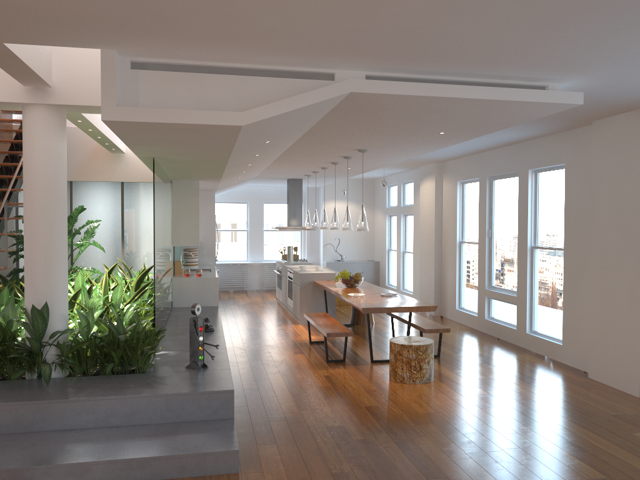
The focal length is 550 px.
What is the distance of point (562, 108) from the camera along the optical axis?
4.31m

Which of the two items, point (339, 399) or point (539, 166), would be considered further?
point (539, 166)

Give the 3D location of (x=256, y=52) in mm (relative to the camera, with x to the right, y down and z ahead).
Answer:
(-401, -1187, 3502)

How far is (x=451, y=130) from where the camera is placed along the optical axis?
17.5 feet

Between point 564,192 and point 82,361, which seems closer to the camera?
point 82,361

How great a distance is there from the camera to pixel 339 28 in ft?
10.1

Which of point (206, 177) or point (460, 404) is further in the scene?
point (206, 177)

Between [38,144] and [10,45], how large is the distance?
44.1 inches

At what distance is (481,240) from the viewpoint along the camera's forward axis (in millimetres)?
8400

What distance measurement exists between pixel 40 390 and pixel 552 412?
13.7 feet

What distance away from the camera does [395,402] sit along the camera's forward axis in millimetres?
5053

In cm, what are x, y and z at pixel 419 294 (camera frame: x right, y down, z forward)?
(189, 103, 1048)

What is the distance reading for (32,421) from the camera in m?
3.90

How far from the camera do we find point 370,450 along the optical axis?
3.96 metres

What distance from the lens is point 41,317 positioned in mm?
4341

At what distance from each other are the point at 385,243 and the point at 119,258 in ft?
20.4

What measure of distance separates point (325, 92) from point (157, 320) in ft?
10.4

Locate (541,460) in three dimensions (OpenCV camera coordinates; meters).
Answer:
(1.53, 1.52, 3.82)

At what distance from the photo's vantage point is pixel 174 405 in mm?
4096

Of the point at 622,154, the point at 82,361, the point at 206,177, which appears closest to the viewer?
the point at 82,361

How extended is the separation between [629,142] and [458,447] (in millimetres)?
3385

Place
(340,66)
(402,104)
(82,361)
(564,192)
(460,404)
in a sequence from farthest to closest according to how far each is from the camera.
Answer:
(564,192) > (460,404) > (82,361) > (402,104) > (340,66)

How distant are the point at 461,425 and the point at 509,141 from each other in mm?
4151
